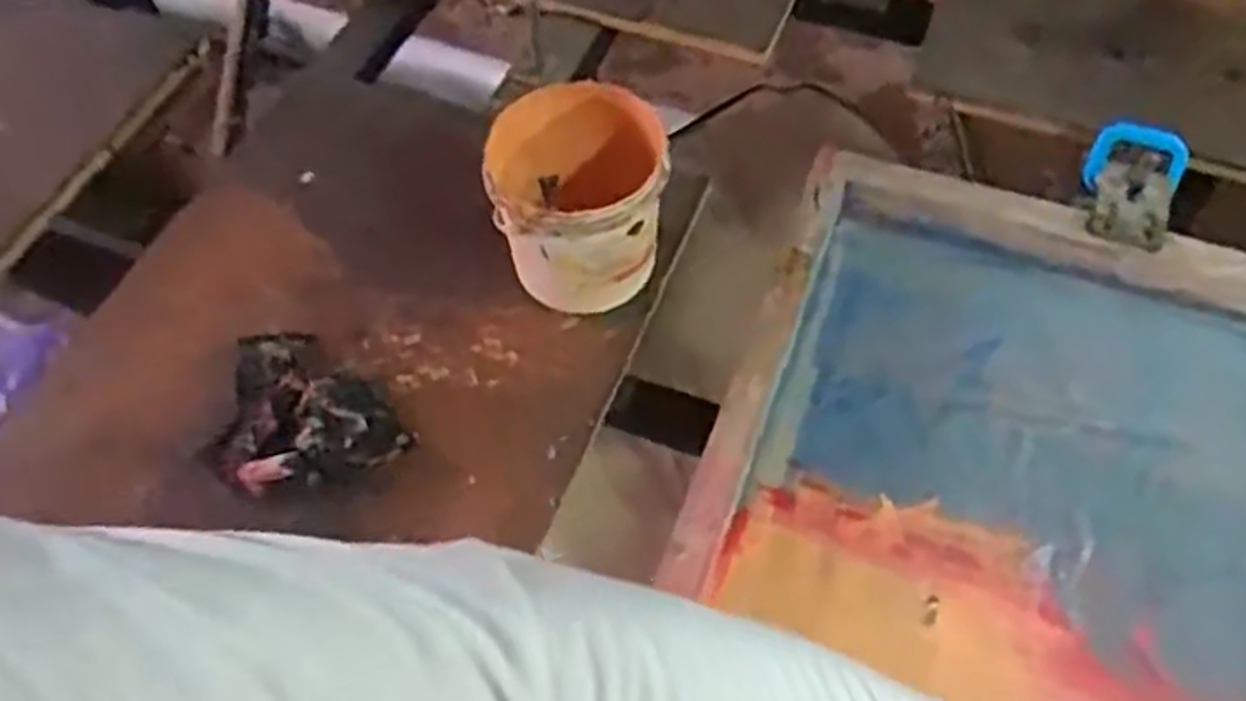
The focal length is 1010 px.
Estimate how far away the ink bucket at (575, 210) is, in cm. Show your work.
Edges: (576, 80), (575, 314)
Physical size ≈ 17.1 cm
Size in the image = sqrt((576 - 575)^2 + (314 - 80)^2) = 234 px
Depth = focal length * physical size / size in the image = 1010 * 17.1 / 234 = 73.8 cm
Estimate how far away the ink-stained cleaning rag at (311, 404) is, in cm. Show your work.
Edges: (208, 444), (414, 444)
Physical size ≈ 14.3 cm
Size in the image = 414 - 208 = 206 px
Depth = focal length * physical size / size in the image = 1010 * 14.3 / 206 = 70.1 cm
